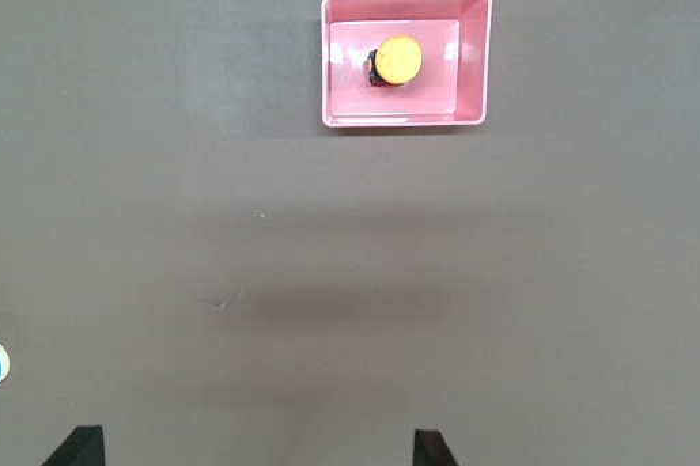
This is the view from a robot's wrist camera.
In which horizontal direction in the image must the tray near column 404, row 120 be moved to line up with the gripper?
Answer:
left
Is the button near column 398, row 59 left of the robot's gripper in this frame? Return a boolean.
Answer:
false
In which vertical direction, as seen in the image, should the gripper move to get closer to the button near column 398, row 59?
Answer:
up
